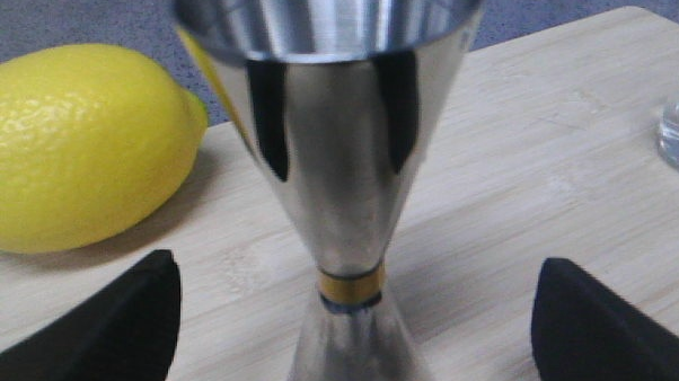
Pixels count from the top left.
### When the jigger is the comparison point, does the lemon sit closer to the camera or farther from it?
Farther.

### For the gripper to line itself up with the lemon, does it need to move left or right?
Left.

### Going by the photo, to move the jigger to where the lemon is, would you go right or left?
Left.

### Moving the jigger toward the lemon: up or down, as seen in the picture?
Down.

